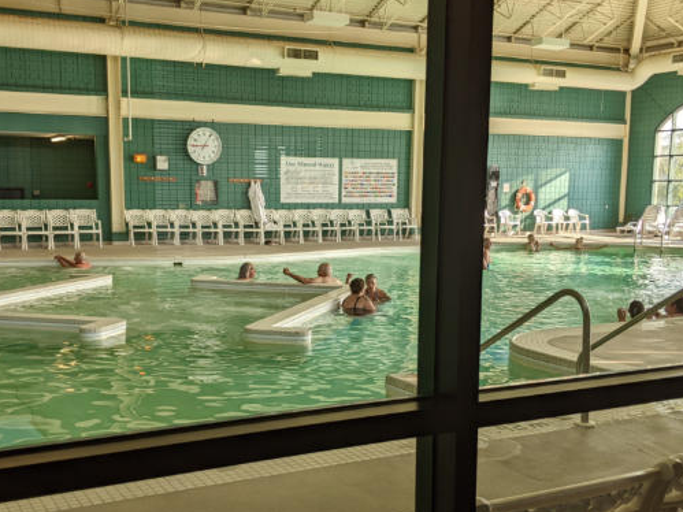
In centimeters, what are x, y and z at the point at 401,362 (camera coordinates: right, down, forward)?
(54, 96, 666)

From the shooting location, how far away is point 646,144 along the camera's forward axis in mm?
19147

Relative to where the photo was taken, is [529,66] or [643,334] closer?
[643,334]

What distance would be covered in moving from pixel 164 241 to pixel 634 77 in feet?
38.3

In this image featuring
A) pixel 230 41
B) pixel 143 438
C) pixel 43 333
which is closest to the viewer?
pixel 143 438

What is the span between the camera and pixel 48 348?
659 centimetres

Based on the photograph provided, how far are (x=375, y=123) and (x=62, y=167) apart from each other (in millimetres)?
6630

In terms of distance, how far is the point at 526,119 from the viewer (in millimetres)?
18037

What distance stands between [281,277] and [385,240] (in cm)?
500

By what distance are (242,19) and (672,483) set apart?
14.1 metres

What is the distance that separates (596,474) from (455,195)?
2237 millimetres

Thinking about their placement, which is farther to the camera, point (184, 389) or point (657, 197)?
point (657, 197)

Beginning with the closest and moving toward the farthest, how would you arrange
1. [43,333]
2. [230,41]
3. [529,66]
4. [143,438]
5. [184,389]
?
1. [143,438]
2. [184,389]
3. [43,333]
4. [230,41]
5. [529,66]

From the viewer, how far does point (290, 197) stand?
613 inches

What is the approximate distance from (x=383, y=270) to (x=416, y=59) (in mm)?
5091

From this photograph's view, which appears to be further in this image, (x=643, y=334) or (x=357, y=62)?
(x=357, y=62)

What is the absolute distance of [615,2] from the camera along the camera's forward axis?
1641cm

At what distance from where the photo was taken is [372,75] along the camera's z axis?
15.3m

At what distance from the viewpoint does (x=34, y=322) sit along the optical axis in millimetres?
7201

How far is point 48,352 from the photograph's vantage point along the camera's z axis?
646cm

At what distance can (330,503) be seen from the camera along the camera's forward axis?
8.76ft

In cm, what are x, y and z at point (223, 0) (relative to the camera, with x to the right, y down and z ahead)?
(-228, -494, 1411)

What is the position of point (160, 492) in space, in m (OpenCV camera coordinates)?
(-0.70, 0.91, 2.84)
